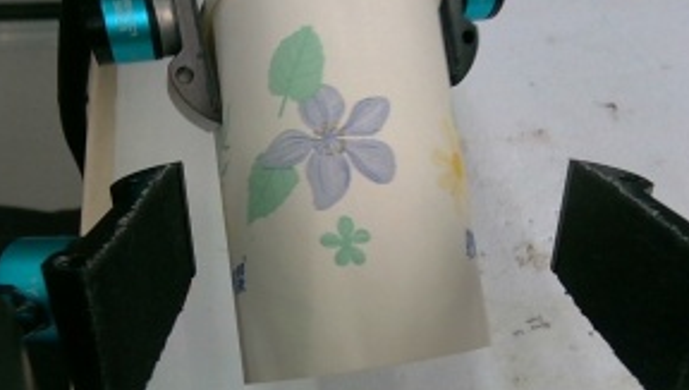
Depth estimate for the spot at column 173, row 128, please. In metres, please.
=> Approx. 0.256 m.
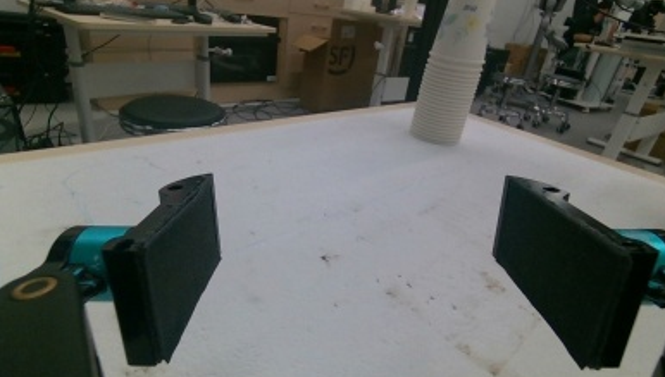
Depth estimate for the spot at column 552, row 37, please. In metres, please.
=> Approx. 3.423 m.
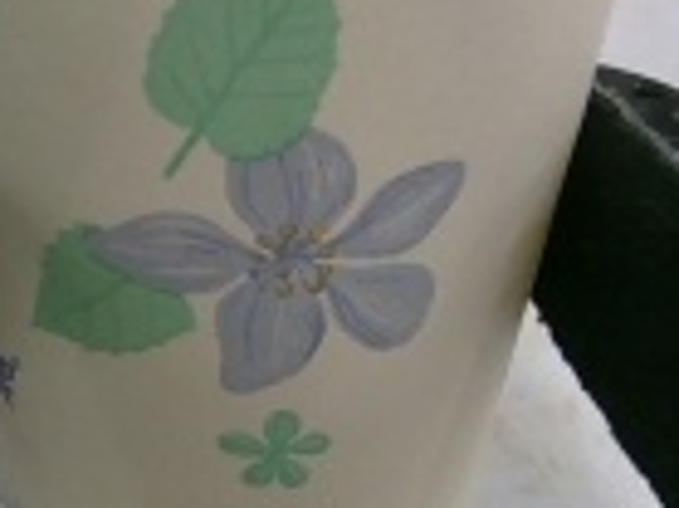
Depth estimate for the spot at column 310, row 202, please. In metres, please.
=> Approx. 0.080 m.
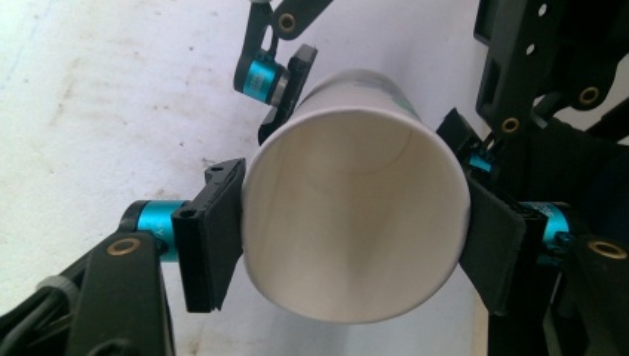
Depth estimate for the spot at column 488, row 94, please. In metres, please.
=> Approx. 0.112 m.
